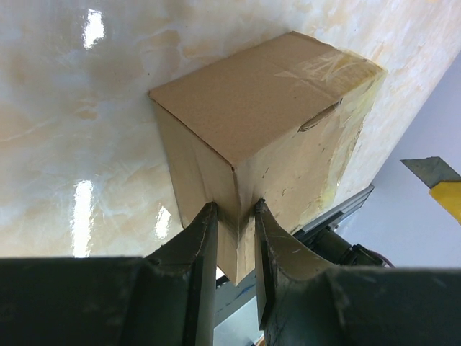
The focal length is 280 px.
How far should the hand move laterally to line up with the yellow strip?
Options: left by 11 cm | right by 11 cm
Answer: right by 11 cm
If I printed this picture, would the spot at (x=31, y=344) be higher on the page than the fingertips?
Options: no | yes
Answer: no
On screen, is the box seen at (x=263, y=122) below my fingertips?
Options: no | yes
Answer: no
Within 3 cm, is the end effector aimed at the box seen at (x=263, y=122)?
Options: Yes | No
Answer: No
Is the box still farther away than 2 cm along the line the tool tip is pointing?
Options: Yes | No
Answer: No
